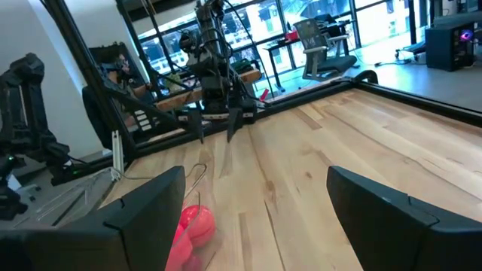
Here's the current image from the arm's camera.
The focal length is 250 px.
the red fruit seen at (181, 248) lateral side = left
axial distance tip to the red fruit seen at (181, 248) = 0.125 metres
